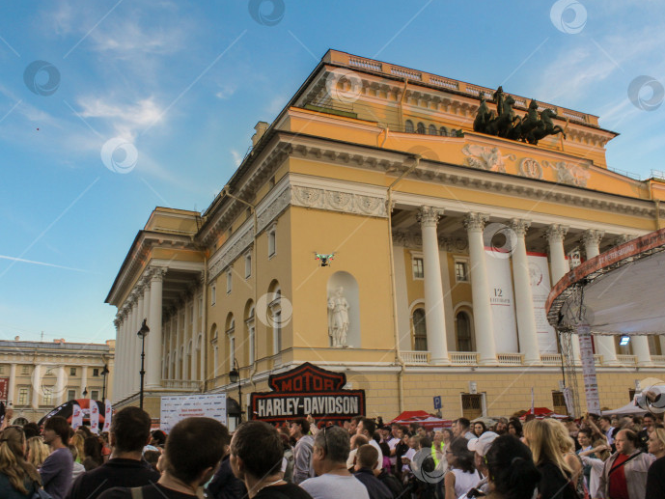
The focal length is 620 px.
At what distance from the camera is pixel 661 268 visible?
15.2 meters

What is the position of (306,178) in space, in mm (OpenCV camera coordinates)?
(-1075, -2940, 25611)

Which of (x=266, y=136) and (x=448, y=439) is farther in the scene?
(x=266, y=136)

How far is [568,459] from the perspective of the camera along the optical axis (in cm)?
524

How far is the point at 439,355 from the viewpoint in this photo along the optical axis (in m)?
26.7

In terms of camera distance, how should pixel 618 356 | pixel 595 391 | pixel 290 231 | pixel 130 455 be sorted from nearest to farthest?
1. pixel 130 455
2. pixel 595 391
3. pixel 290 231
4. pixel 618 356

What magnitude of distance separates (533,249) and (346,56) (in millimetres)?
15610

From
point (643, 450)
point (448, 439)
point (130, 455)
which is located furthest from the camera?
point (448, 439)

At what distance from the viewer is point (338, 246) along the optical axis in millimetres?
25752

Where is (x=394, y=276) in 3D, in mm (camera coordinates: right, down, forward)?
(2798, 1224, 28248)

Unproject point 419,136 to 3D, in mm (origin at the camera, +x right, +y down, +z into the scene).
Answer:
(4041, -5260, 29019)

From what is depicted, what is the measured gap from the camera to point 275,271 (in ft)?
86.3

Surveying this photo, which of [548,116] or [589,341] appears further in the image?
[548,116]

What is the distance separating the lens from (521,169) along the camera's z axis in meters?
31.2

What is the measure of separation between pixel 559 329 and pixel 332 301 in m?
8.70

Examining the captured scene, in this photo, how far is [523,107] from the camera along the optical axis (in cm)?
3984

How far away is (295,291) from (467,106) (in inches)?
714

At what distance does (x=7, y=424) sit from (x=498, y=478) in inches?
263

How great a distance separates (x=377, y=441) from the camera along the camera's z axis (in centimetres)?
956

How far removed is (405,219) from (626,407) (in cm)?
1320

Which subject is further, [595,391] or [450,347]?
[450,347]

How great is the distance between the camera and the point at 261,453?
3288mm

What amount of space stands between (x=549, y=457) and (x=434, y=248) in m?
24.1
